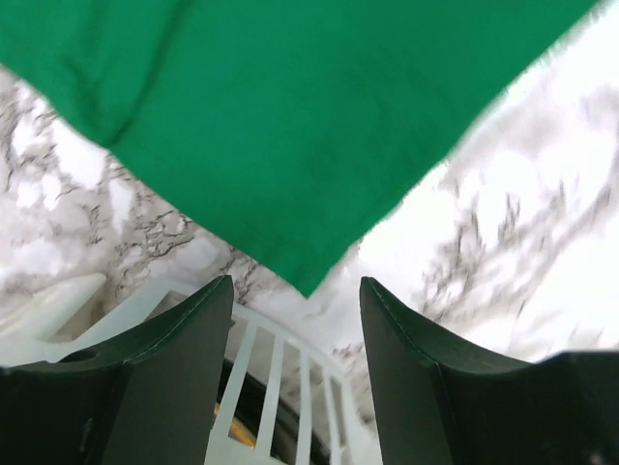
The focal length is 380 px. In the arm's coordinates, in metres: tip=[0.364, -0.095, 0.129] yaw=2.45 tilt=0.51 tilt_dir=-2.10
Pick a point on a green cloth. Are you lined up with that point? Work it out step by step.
Green cloth: at (284, 120)
Spot straight below the gripper: (317, 205)
Offset right in the image ≈ -0.020 m
Offset up in the image ≈ 0.054 m
Image right, in the arm's axes = (cos(yaw), sin(yaw)) = (cos(2.45), sin(2.45)) = (-0.770, 0.638)
Image up, in the arm's axes = (-sin(yaw), cos(yaw)) = (-0.638, -0.770)
Move = offset right * image right + offset up * image up = -0.020 * (-0.770, 0.638) + 0.054 * (-0.638, -0.770) = (-0.019, -0.054) m
Target = tip + move = (0.364, -0.095) + (-0.019, -0.054) = (0.345, -0.149) m
Length of the move = sqrt((-0.019)^2 + (-0.054)^2) = 0.057 m
Lined up (within 0.02 m)? 0.057 >= 0.02, so no
